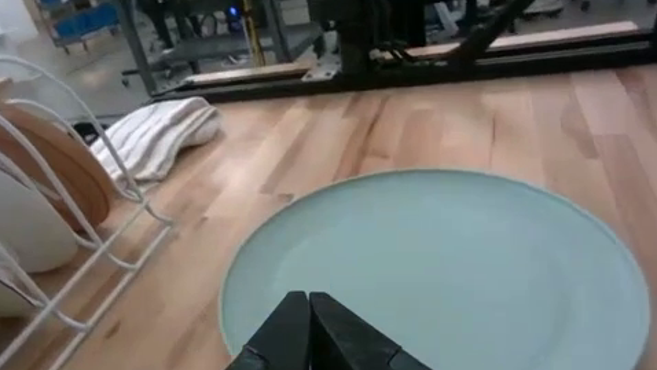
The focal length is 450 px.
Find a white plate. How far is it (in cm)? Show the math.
Location: (481, 270)
Opposite edges: (243, 243), (649, 317)
Size in the image = sqrt((649 - 243)^2 + (317 - 243)^2) = 413 px
Actual size: about 27.2 cm
Depth = focal length * actual size / size in the image = 450 * 27.2 / 413 = 29.6 cm
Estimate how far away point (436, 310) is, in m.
0.293
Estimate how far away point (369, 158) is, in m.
0.483
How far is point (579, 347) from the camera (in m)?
0.245
